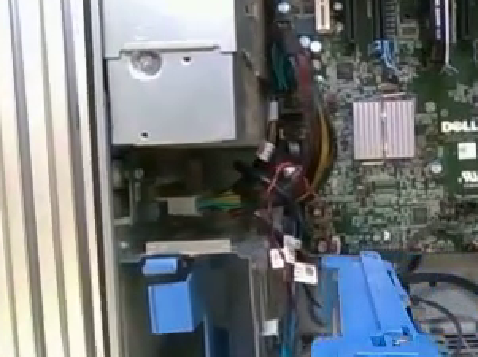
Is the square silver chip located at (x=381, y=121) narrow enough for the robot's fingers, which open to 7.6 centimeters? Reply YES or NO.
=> YES
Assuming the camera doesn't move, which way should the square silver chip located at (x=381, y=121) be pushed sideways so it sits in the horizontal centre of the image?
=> Left
